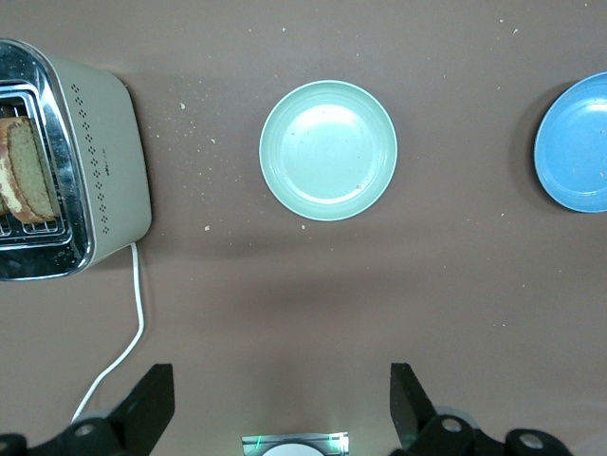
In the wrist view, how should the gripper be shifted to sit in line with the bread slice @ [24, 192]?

26.2 centimeters to the left and 8.3 centimeters up.

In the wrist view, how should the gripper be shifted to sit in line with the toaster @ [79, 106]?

23.6 centimeters to the left and 17.6 centimeters up.

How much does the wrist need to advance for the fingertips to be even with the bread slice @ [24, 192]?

19.4 centimeters.

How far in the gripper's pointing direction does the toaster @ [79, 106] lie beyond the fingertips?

24.6 centimeters.

